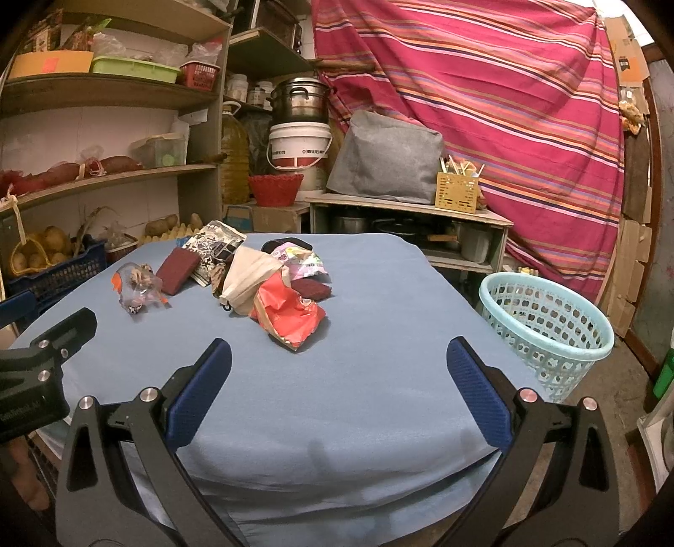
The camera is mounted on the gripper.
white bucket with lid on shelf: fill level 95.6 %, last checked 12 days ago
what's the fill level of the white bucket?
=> 95.6 %
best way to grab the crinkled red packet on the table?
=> Pinch a raised edge gently
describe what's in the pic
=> A gripper faces a table covered in a blue cloth with a small pile of pouches and packets on it, with cluttered shelves, a hanging striped cloth and a plastic laundry-style basket around it.
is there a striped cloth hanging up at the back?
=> Yes, a pink striped cloth is hanging there.
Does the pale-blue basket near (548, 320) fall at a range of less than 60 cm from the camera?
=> Yep
